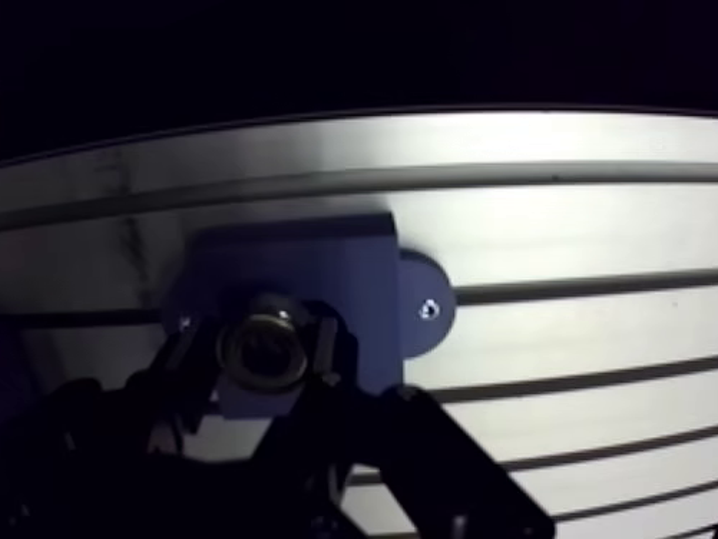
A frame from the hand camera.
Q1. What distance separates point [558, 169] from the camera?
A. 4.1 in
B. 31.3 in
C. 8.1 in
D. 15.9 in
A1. C

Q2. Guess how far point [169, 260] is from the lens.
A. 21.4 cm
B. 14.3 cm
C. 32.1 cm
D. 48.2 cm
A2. A

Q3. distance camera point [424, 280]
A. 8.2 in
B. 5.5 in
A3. A

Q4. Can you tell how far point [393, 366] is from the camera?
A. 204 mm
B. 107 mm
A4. A

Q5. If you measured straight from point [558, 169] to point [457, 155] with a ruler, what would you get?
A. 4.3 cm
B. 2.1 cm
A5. A

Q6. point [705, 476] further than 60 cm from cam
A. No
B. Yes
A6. A

